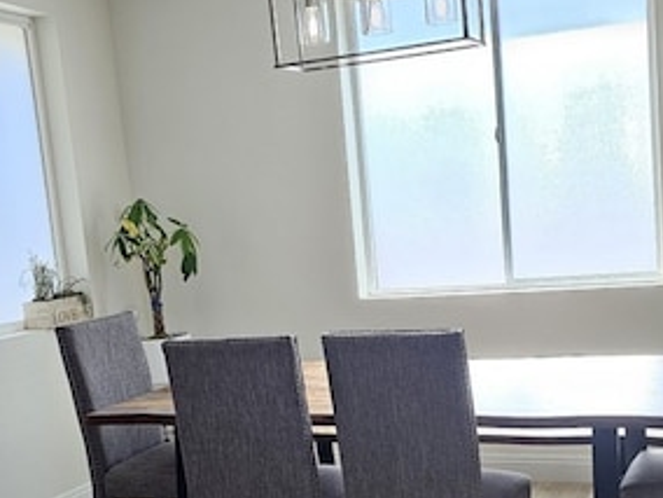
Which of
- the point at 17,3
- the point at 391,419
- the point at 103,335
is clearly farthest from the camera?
the point at 17,3

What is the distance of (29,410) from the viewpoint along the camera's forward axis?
14.1 feet

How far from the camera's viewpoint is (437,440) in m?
2.57

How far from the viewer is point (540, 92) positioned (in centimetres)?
437

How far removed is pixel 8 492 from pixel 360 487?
2084 mm

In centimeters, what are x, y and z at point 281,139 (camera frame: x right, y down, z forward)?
(-24, -52, 480)

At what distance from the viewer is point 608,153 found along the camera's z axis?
4276mm

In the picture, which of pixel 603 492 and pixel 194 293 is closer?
pixel 603 492

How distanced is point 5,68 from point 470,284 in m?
2.32

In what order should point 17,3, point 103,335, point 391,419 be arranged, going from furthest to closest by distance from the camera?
1. point 17,3
2. point 103,335
3. point 391,419

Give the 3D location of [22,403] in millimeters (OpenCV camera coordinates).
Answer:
(-1342, 675, 4266)

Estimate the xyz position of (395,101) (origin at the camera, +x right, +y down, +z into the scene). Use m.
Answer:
(0.30, -0.68, 4.66)

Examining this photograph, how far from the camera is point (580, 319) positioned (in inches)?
167

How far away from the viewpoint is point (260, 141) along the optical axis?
15.9ft

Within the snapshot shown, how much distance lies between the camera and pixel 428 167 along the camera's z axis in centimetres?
463

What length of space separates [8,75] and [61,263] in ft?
2.87

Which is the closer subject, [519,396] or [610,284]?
[519,396]

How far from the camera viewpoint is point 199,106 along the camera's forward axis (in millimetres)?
4959

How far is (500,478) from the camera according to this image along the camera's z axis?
282 centimetres

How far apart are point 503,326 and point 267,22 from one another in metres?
1.81

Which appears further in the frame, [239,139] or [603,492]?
[239,139]

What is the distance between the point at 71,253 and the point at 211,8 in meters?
1.37

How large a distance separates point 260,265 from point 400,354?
2409 millimetres
